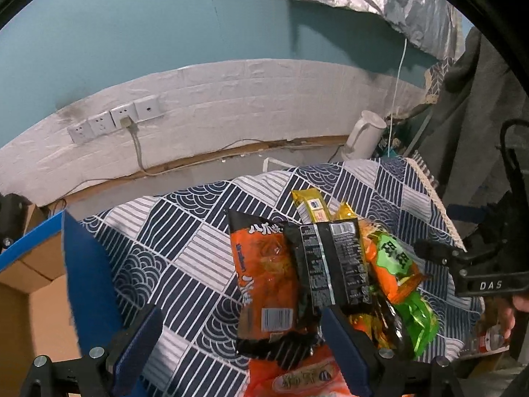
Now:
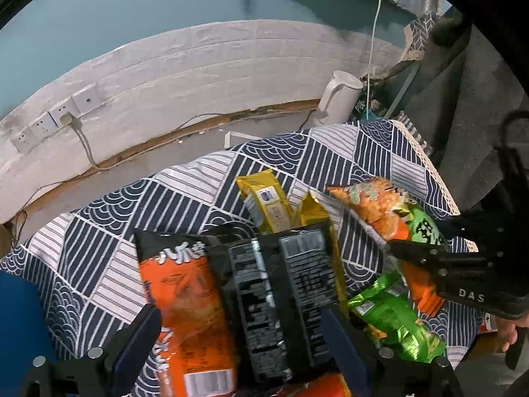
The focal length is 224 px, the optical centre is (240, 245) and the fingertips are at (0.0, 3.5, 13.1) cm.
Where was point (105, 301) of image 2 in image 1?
[186, 265]
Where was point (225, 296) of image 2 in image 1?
[295, 255]
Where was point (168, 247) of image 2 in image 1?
[256, 223]
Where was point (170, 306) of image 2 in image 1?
[256, 260]
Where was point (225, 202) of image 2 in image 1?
[283, 207]
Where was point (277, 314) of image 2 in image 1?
[327, 267]
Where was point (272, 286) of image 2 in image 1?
[324, 250]
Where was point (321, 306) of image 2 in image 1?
[353, 264]
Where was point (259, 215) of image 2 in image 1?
[308, 217]
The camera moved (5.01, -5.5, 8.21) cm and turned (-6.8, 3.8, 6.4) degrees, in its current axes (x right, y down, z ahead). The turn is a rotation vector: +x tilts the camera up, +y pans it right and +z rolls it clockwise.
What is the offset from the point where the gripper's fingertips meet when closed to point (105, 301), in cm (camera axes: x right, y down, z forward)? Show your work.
Match in image 1: (186, 265)
Lens distortion: too large to triangulate
Depth by eye ≈ 19.0 cm
Right of the camera ≈ -13.5 cm
Down from the camera ≈ 5.6 cm
From the fingertips = (right, down, depth) − fingertips = (-13.5, 5.6, 19.0) − (0.0, 3.5, 13.1) = (-13.5, 2.1, 5.9) cm
If I closed now, would that point be between the fingertips? no
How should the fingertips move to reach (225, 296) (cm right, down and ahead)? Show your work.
Match in image 1: (295, 255)
Lens distortion: small
With the camera's turn undone = (295, 255) rotated by (6.8, -3.8, -6.4) degrees = (279, 223)
Disparity in y = 223 − 296 = -73 px
Pixels from centre = 223 − 245 = -22 px
Depth = (focal length × move down − pixels from centre × move ahead) / disparity = (224 × (-5.5) − (-22) × 8.21) / (-73) = (-1232 − (-180.62)) / (-73) = -1051.38 / (-73) = 14.4 cm
Right of the camera = (x − centre x) × depth / focal length = (225 − 240) × 14.4 / 224 = -1.0 cm
Down from the camera = (y − centre y) × depth / focal length = (296 − 245) × 14.4 / 224 = 3.3 cm
From the fingertips = (right, down, depth) − fingertips = (-1.0, 3.3, 14.4) − (0.0, 3.5, 13.1) = (-1.0, -0.2, 1.3) cm
If I closed now, would that point be between the fingertips? maybe
